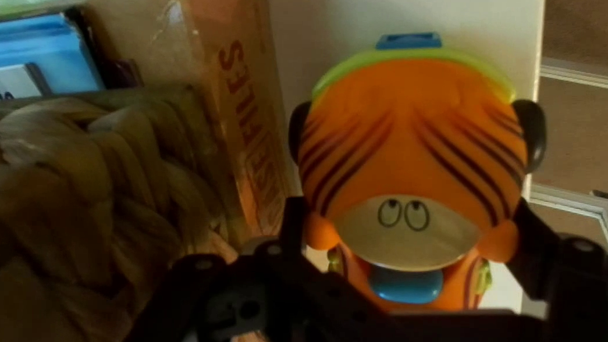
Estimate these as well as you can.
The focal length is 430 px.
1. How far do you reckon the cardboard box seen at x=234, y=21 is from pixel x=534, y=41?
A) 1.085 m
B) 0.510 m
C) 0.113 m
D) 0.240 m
C)
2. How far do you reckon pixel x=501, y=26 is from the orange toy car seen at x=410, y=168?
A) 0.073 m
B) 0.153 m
A)
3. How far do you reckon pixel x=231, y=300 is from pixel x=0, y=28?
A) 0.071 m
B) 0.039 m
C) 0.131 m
C)
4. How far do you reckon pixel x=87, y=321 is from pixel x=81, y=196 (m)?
0.029 m
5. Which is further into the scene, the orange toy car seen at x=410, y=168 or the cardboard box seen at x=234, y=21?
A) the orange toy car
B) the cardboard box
B)
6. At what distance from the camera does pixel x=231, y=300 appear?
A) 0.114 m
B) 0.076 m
A)
